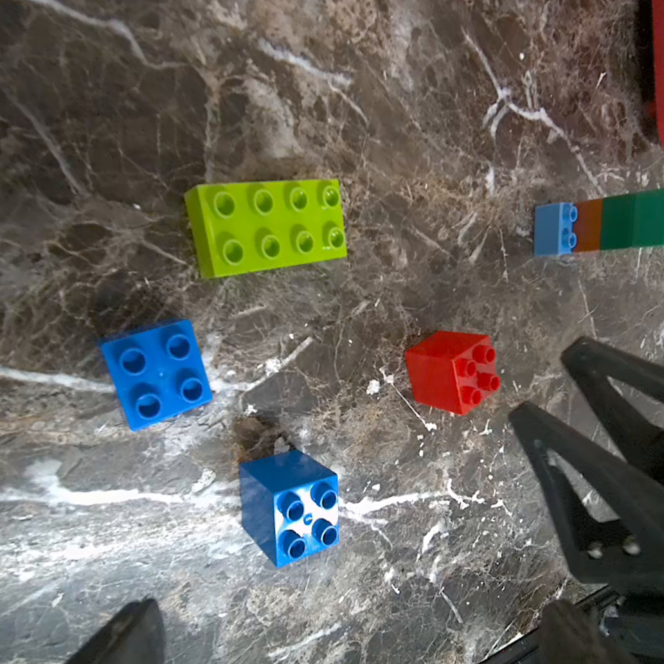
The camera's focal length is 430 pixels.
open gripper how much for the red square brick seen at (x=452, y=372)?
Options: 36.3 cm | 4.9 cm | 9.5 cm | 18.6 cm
4.9 cm
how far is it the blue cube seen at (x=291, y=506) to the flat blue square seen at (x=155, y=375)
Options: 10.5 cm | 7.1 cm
7.1 cm
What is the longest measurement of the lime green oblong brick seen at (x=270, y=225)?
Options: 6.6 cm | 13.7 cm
6.6 cm
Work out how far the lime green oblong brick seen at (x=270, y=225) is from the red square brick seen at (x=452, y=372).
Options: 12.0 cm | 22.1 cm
12.0 cm
